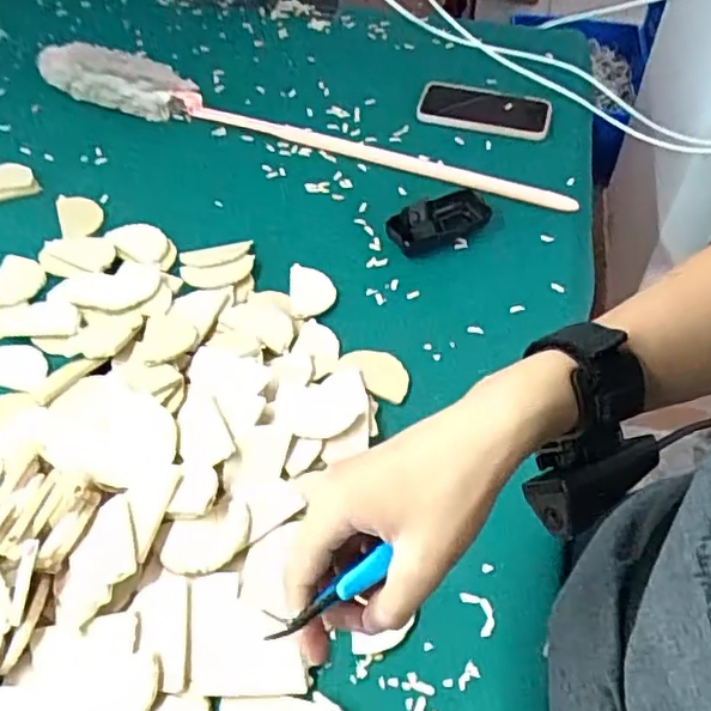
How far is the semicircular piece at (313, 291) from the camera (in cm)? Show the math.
Edges: (299, 264), (299, 318)
Real size: about 5.3 cm
Apparent size = 318 - 264 = 54 px
Focal length: about 700 px
Depth = focal length * real size / apparent size = 700 * 5.3 / 54 = 68.7 cm
